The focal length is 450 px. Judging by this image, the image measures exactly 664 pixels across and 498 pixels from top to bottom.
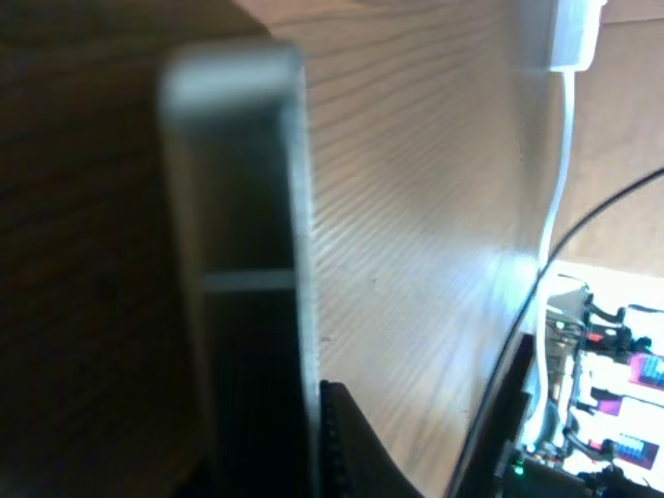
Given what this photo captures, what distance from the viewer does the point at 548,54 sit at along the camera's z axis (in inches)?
14.57

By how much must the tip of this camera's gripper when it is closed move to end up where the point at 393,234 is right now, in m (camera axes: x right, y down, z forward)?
(0.031, -0.039, 0.076)

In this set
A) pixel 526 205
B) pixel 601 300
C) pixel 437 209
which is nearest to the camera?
pixel 437 209

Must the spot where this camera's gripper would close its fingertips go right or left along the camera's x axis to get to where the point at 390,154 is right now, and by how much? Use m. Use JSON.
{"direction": "right", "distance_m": 0.028}

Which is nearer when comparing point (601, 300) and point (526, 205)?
point (526, 205)

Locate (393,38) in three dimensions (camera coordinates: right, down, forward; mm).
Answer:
(19, -67, 143)

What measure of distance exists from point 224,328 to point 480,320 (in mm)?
289

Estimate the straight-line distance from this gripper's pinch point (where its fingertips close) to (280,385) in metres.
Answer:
0.009

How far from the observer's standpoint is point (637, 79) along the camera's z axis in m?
0.71

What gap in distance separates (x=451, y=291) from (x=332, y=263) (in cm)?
13.9

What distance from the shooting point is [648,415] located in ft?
8.20

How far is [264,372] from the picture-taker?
88mm

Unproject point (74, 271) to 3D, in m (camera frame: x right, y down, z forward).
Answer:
(-0.040, 0.004, 0.067)

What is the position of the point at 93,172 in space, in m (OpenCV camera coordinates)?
(-0.037, -0.012, 0.067)

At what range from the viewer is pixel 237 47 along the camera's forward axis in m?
0.09

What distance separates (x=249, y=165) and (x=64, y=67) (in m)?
0.03

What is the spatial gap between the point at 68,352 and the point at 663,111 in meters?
0.87

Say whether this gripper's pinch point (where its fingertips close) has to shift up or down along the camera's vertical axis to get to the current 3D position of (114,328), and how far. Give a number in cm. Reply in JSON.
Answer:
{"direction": "up", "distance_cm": 2.0}

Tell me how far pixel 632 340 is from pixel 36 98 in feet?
9.15

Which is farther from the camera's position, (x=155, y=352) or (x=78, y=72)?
(x=155, y=352)

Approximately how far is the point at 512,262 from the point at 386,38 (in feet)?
1.02

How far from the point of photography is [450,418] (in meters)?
0.31

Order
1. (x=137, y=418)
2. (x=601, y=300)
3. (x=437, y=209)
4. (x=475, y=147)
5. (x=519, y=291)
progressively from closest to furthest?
(x=137, y=418) → (x=437, y=209) → (x=475, y=147) → (x=519, y=291) → (x=601, y=300)

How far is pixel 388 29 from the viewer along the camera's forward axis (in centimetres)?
13.9

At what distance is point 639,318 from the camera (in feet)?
7.68

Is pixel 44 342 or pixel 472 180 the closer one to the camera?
pixel 44 342

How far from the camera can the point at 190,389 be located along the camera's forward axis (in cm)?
9.3
